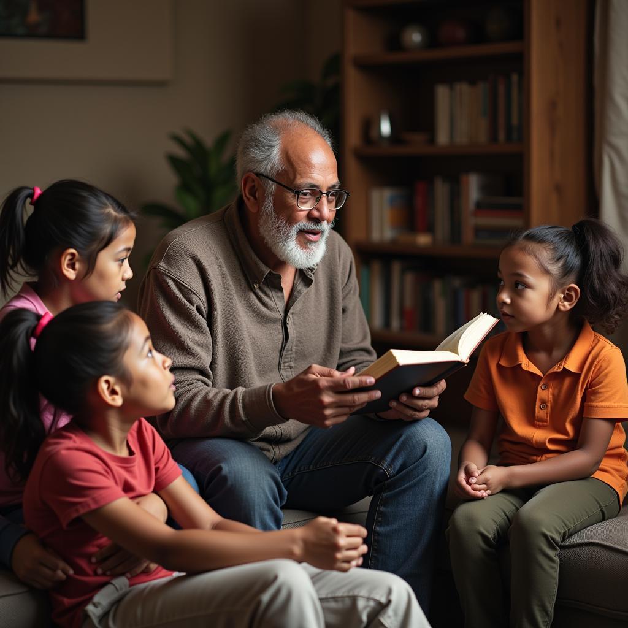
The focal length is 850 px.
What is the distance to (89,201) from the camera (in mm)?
1682

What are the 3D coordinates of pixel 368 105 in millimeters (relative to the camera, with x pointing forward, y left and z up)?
(3436, -222, 843)

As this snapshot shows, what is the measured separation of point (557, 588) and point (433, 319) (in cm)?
176

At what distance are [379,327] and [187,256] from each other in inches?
67.6

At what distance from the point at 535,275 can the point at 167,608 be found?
1.08m

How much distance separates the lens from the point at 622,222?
8.99 feet

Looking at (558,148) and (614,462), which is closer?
(614,462)

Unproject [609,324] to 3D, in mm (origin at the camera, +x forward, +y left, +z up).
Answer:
(1975, -685, -25)

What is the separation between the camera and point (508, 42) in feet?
9.75

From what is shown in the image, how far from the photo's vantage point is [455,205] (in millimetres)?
3314

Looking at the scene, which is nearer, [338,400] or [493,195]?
[338,400]

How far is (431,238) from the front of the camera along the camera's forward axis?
3381 millimetres

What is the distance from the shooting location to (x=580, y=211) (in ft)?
9.70

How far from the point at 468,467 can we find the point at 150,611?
2.68ft

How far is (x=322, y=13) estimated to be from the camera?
4031 millimetres

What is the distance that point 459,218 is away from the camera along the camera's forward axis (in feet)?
10.8

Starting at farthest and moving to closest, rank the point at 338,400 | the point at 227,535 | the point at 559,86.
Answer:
1. the point at 559,86
2. the point at 338,400
3. the point at 227,535

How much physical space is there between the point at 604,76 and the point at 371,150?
91 cm

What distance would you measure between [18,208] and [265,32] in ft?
8.67

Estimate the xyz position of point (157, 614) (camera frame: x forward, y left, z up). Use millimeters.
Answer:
(1359, 249, -481)

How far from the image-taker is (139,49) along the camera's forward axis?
3.61 metres

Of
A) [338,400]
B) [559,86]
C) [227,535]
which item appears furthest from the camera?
[559,86]
